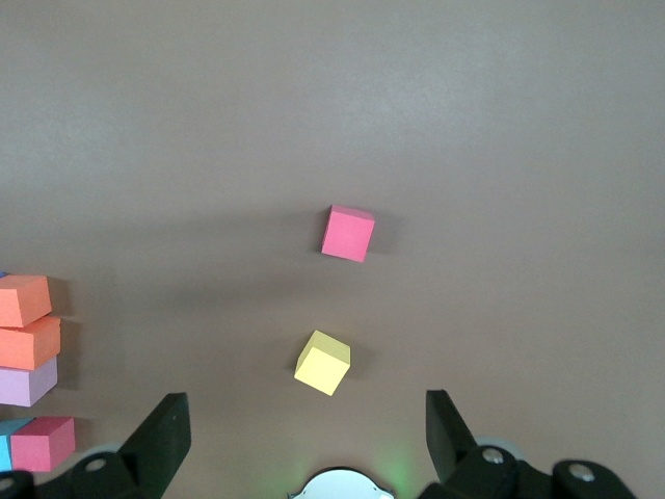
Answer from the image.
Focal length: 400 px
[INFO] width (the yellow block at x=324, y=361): 2.7 in.
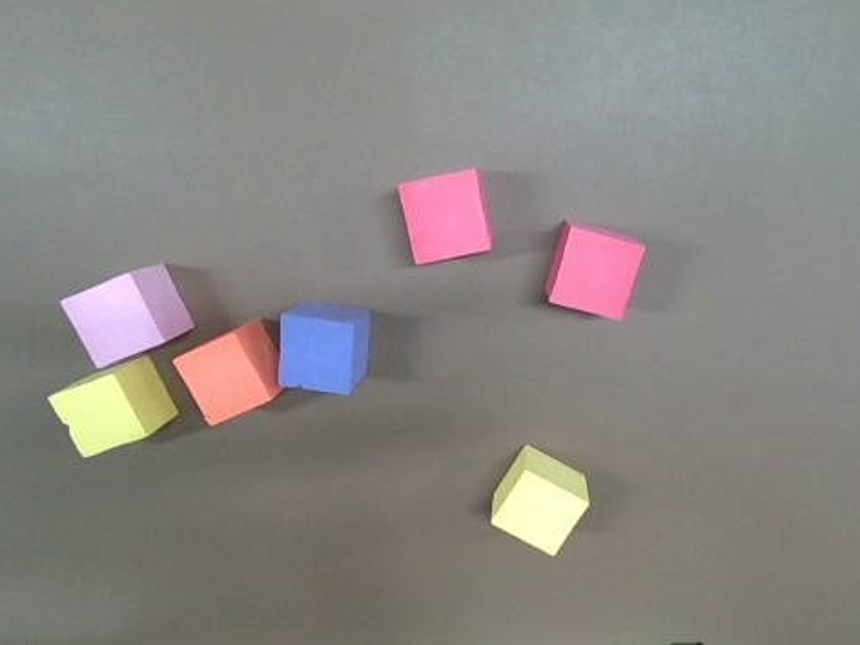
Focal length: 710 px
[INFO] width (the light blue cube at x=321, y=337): 2.8 in.
